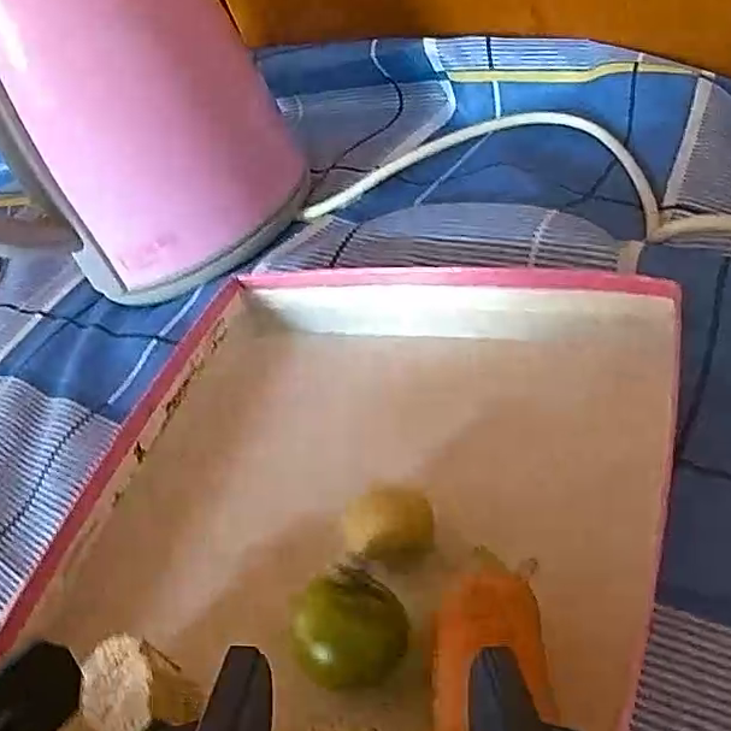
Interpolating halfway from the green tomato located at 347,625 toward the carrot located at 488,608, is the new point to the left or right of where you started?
Right
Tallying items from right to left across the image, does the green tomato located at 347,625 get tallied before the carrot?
No
